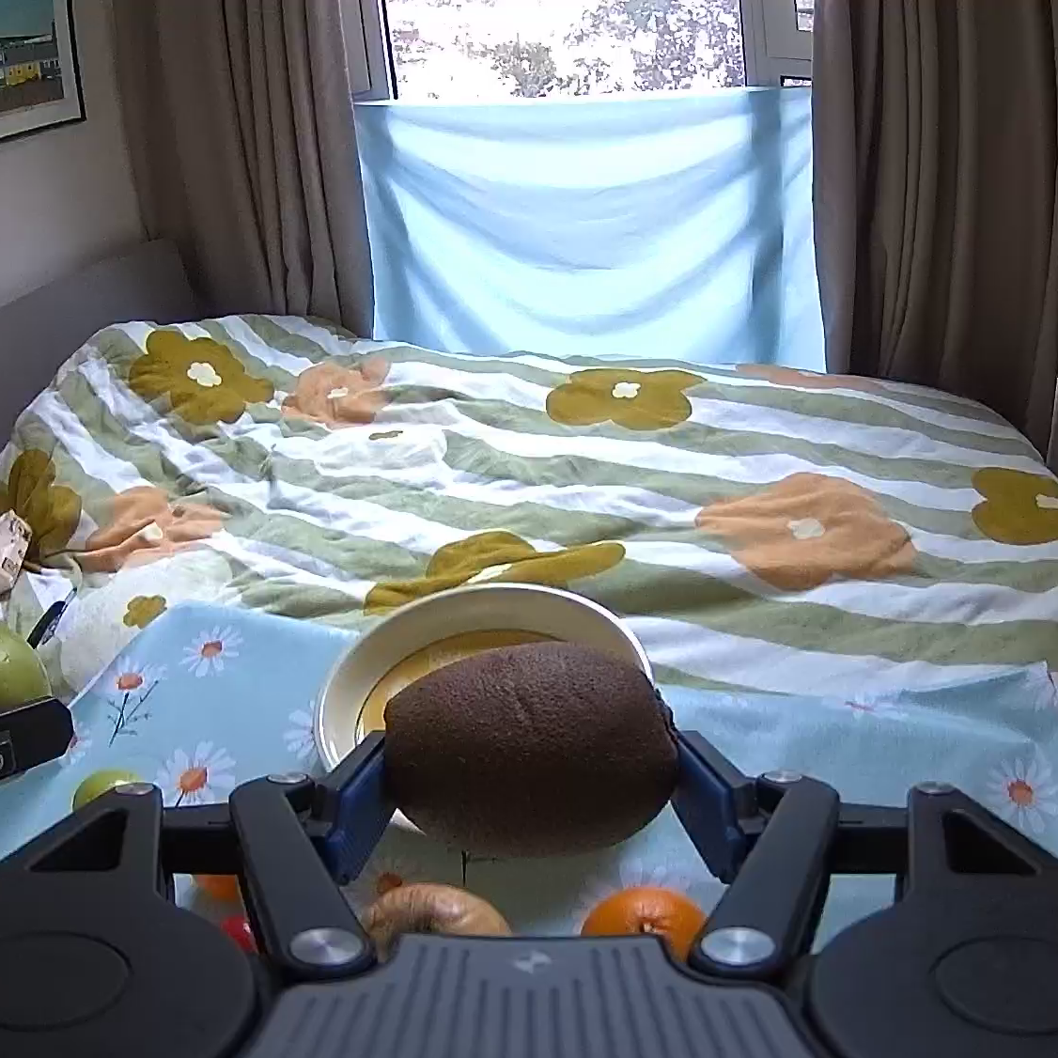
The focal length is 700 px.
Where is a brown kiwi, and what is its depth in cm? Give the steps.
Position in the image: (522, 748)
Opposite edges: (386, 766), (671, 736)
Span in pixels = sqrt((671 - 386)^2 + (766 - 736)^2) = 287 px
Real span: about 5.1 cm
Distance = focal length * real span / span in pixels = 700 * 5.1 / 287 = 12.4 cm
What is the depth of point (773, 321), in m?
1.489
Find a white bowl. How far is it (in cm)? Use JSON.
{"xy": [471, 608], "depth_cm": 47.8}
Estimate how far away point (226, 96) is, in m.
1.267
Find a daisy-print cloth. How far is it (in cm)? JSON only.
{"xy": [204, 706], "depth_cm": 45.6}
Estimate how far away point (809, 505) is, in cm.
88.8
